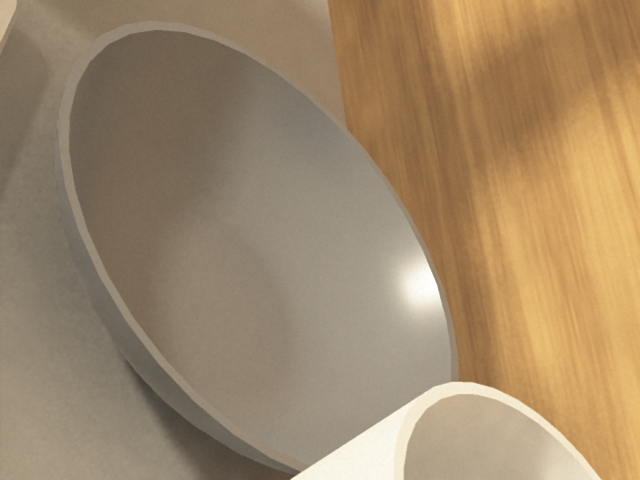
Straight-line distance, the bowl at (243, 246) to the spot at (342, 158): 1.7 inches.
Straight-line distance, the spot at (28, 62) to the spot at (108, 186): 1.7 inches.
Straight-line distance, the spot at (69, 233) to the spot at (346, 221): 4.9 inches.
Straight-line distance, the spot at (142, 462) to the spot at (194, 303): 2.3 inches.
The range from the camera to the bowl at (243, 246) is 20.6 inches.
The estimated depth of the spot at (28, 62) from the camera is 19.9 inches.
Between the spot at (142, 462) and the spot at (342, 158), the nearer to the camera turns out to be the spot at (142, 462).
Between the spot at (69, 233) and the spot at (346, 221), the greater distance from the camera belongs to the spot at (346, 221).
